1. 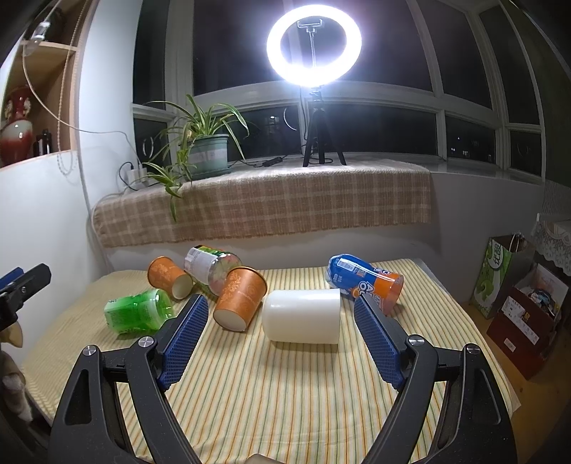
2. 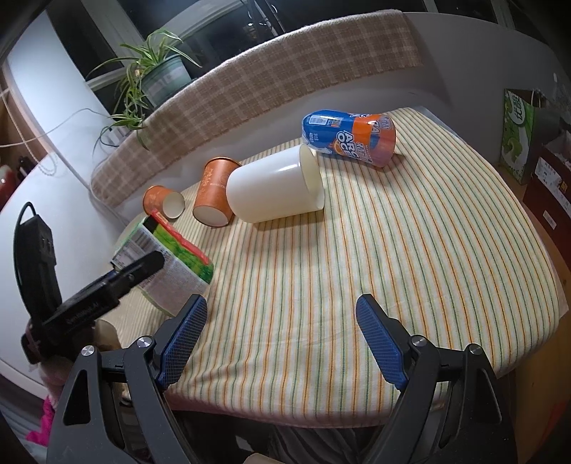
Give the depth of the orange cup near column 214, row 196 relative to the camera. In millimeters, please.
approximately 275 mm
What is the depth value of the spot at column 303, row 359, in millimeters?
approximately 153 mm
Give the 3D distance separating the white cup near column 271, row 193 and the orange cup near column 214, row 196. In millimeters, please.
approximately 99 mm
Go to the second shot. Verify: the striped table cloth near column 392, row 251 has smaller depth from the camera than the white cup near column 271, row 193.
yes
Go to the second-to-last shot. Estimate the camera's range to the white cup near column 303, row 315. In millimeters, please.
approximately 244 mm
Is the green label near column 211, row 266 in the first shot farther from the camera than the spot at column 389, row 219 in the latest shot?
yes
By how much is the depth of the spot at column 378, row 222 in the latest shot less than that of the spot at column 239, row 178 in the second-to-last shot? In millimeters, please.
249 mm
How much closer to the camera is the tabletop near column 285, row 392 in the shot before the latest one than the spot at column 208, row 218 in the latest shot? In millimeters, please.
90 mm
